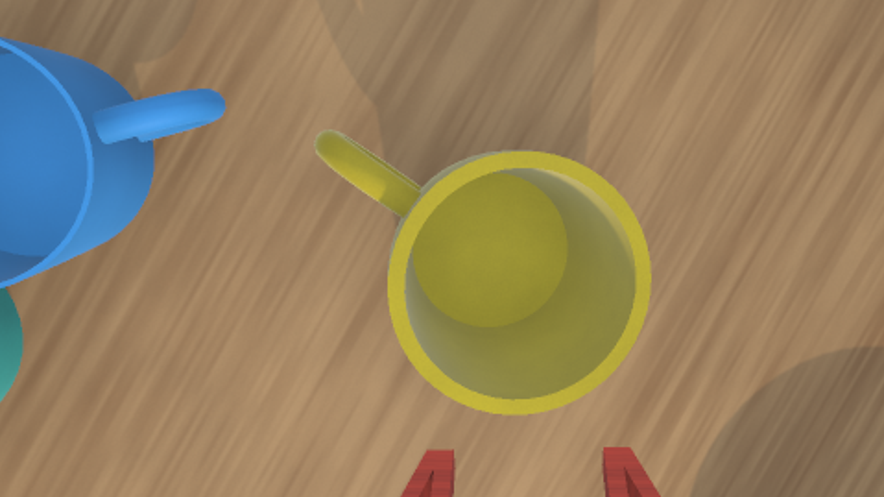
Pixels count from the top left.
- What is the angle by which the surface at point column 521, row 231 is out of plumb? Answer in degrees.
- 90°
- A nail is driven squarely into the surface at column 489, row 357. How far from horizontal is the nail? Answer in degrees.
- 5°
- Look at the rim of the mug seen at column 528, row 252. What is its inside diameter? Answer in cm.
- 7.1 cm
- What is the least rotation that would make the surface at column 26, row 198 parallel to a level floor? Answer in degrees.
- 0°
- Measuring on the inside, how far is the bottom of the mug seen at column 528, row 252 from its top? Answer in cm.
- 6.6 cm
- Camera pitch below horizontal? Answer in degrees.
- 80°
